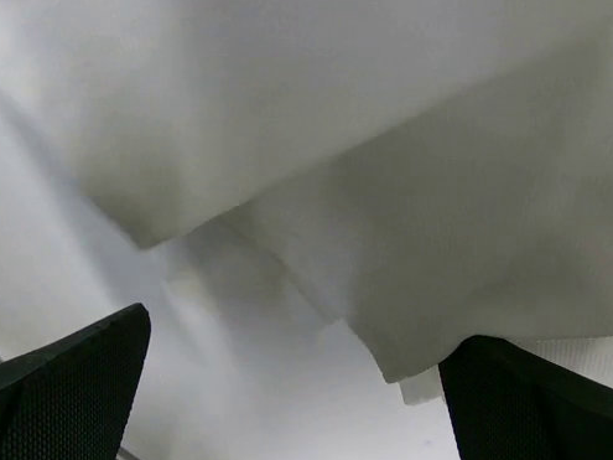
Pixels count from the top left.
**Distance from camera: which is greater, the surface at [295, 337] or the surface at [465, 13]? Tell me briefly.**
Looks like the surface at [295, 337].

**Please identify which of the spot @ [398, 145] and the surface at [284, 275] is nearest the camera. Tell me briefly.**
Should be the spot @ [398, 145].

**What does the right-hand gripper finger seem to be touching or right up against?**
The edge of the pale grey, cloth-like material

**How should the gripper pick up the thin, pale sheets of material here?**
Pinch a loose edge or corner gently and lift slowly so the layers don't snag or crease.

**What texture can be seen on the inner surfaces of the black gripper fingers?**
A fine grid of small bumps

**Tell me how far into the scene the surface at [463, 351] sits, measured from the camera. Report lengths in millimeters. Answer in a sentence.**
The depth is 119 millimetres.

